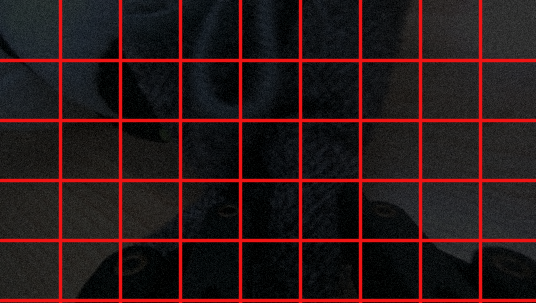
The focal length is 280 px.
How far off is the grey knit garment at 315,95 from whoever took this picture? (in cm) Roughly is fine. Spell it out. Seven centimetres.
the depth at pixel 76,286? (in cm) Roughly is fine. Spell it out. Fourteen centimetres.
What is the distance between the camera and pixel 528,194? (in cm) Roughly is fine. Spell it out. Ten centimetres.
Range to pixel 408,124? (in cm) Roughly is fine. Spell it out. Twelve centimetres.
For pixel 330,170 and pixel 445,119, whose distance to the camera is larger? Pixel 445,119.
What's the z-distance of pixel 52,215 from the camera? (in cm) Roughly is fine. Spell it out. Seventeen centimetres.
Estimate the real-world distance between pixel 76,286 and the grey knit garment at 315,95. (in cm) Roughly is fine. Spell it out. Sixteen centimetres.
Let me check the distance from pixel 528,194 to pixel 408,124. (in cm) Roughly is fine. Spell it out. Five centimetres.
